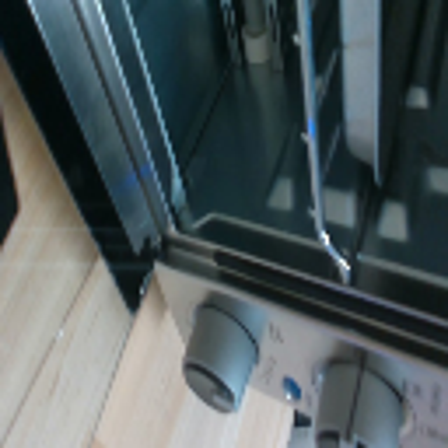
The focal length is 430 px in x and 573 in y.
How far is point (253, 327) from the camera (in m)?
0.19
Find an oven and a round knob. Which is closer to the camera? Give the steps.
Oven: pixel (264, 124), depth ≈ 20.9 cm
Round knob: pixel (218, 351), depth ≈ 18.9 cm
Depths: 18.9 < 20.9
Closer: round knob
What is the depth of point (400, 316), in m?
0.16
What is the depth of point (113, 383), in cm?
22.0
